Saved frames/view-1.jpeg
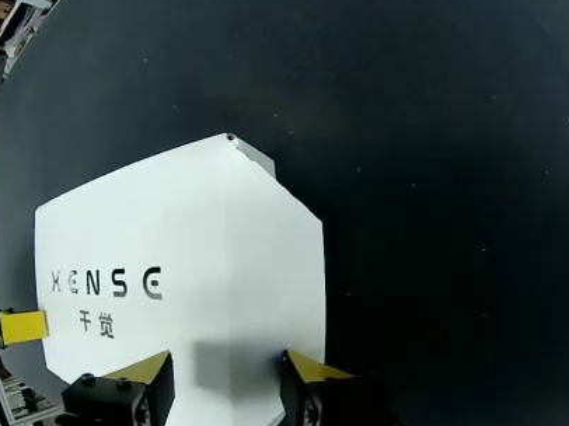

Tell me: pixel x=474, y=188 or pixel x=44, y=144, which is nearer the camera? pixel x=474, y=188
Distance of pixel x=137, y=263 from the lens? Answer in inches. 5.1 inches
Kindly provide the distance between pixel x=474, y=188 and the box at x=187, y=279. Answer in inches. 5.3 inches
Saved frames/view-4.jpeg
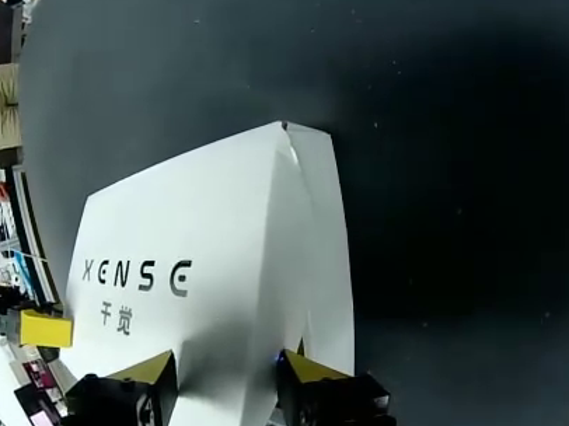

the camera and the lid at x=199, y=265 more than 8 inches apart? no
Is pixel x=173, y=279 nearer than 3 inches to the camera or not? no
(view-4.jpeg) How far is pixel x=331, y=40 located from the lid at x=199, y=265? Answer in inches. 4.8 inches
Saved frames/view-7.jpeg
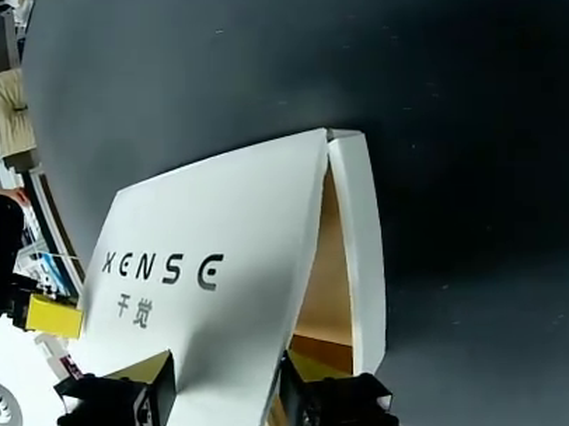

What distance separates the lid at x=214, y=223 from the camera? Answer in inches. 5.5 inches
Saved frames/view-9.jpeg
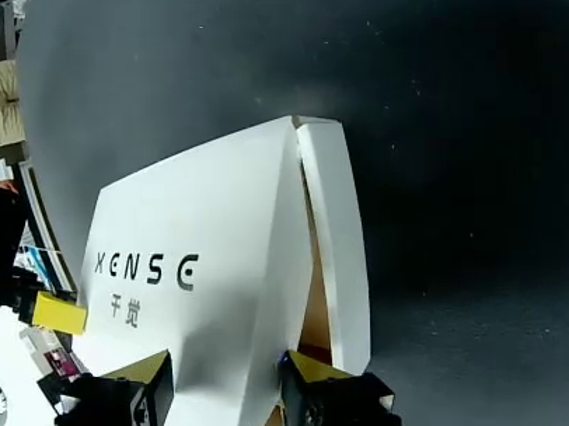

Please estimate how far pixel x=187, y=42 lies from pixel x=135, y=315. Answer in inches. 7.0 inches
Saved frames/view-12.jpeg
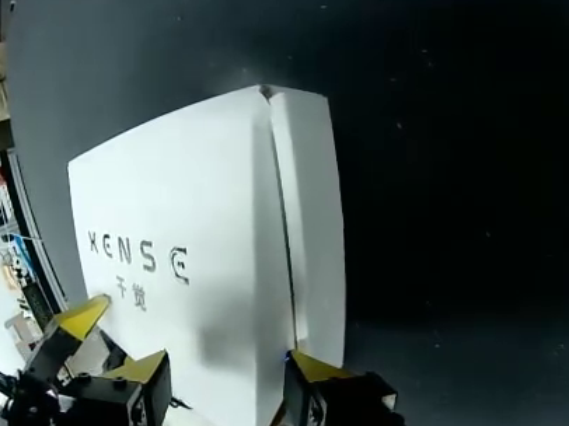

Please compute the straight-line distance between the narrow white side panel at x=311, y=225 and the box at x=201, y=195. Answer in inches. 1.6 inches
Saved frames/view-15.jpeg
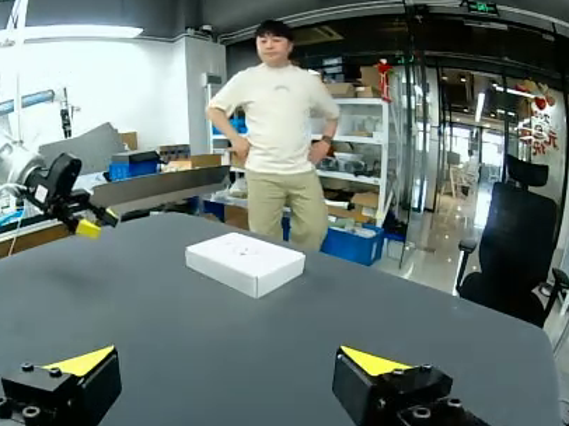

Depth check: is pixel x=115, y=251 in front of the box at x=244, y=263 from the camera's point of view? no
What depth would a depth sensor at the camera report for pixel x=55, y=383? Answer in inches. 2.1 inches
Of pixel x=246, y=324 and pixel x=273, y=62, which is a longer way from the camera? pixel x=273, y=62
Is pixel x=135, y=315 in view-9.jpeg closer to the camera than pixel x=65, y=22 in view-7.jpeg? yes
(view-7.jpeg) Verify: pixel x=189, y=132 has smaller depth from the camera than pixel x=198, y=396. no
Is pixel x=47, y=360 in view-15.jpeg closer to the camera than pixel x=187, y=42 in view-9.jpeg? no
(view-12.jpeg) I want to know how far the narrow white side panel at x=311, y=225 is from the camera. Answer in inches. 3.9 inches
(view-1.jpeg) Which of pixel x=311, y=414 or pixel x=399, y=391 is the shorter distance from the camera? pixel x=311, y=414
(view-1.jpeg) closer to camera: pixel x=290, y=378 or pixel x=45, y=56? pixel x=290, y=378
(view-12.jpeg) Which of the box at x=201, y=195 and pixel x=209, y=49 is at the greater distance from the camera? pixel x=209, y=49
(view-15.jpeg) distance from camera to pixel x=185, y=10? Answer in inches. 124.6 inches
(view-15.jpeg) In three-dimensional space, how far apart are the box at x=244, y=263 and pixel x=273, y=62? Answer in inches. 44.9 inches
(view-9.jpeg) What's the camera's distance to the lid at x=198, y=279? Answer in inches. 4.7 inches
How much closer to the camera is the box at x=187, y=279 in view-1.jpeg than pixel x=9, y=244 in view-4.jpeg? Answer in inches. 27.9 inches
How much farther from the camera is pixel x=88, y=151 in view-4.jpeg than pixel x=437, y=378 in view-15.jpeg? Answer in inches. 8.0 inches
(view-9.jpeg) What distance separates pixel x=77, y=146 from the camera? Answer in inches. 12.2 inches
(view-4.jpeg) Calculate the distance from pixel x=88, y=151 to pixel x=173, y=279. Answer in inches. 10.0 inches
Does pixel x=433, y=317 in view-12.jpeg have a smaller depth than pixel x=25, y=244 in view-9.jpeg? yes
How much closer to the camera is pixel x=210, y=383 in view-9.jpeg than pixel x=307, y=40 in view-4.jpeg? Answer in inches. 1.3 inches
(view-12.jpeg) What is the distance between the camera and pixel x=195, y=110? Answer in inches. 3.9 inches
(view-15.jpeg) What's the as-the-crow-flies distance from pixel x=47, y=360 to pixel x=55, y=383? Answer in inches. 13.6 inches
